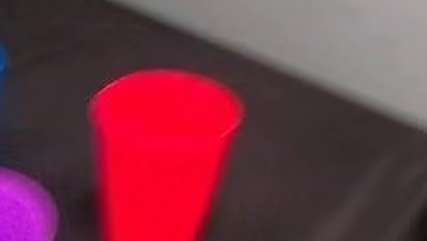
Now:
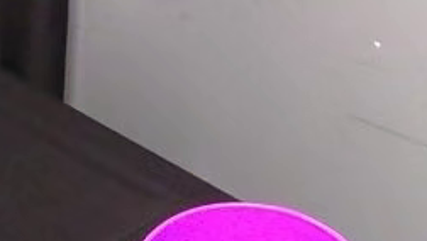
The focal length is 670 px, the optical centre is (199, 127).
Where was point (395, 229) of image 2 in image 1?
hidden
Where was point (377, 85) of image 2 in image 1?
out of view
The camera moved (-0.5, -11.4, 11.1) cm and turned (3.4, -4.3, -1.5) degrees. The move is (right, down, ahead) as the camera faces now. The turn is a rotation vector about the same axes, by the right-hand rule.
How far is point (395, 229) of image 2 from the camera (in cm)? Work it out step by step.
In image 1: hidden, so can't triangulate
Depth by eye ≈ 75.3 cm
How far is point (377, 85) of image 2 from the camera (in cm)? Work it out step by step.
In image 1: out of view, so can't triangulate
Depth by eye ≈ 71.2 cm
